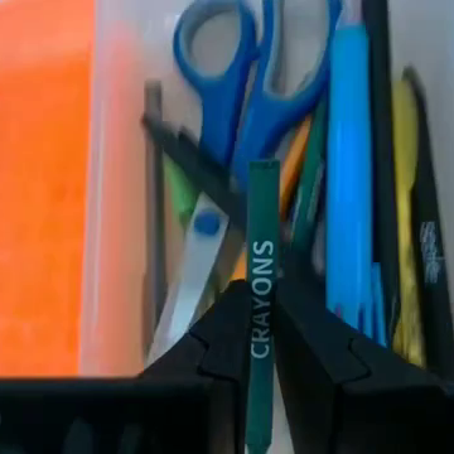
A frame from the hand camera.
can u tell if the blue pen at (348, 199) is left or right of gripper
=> The answer is right.
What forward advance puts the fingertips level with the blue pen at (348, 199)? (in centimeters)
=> Still 3.2cm.
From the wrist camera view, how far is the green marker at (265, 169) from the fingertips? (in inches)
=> Close to 1.4in.
